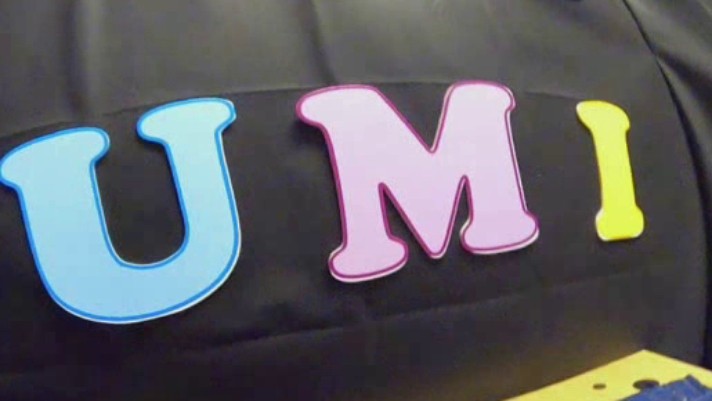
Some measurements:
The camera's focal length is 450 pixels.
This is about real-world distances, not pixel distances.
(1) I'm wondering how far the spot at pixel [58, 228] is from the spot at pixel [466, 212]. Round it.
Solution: 64cm.
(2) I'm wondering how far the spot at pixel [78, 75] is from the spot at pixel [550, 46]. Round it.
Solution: 90cm.
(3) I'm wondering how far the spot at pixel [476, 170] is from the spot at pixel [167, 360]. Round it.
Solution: 61cm.
